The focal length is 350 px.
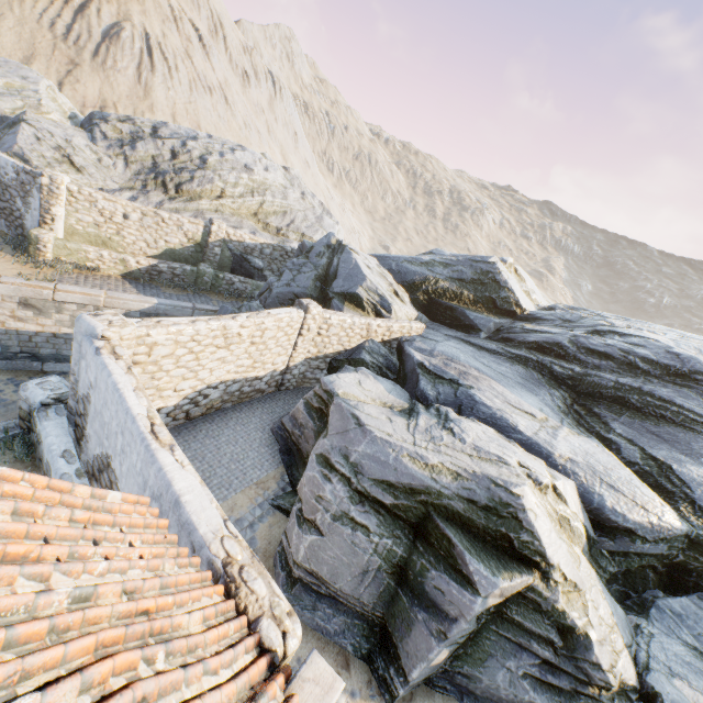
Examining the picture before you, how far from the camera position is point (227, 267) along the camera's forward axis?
18156mm

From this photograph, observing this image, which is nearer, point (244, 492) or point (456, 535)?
point (456, 535)

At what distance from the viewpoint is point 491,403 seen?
10297 millimetres

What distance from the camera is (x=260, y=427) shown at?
1019cm

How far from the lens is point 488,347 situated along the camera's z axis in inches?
588

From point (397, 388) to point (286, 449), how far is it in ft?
13.8

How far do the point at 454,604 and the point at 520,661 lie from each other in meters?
1.94

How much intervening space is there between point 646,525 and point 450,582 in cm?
507

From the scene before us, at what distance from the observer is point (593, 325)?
51.6 ft

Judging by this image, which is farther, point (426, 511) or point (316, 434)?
point (316, 434)

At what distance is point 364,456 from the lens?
6.48 meters

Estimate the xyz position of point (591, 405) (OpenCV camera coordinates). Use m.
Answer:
(8.15, 1.85, 11.93)

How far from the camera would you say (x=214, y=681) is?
2363mm

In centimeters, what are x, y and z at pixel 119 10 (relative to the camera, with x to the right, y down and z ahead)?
(-2761, -4054, 4178)

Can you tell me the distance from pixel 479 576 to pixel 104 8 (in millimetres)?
62594

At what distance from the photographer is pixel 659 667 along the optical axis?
6.43m

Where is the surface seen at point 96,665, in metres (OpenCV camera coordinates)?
(-1.25, 1.54, 1.72)

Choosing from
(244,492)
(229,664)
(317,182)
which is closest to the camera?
(229,664)

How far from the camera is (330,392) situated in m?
8.80

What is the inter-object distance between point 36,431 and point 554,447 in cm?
1151

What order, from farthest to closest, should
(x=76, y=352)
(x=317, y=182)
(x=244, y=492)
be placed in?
(x=317, y=182)
(x=244, y=492)
(x=76, y=352)

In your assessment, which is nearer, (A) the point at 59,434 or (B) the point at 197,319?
(A) the point at 59,434

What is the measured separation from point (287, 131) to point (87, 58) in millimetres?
41679
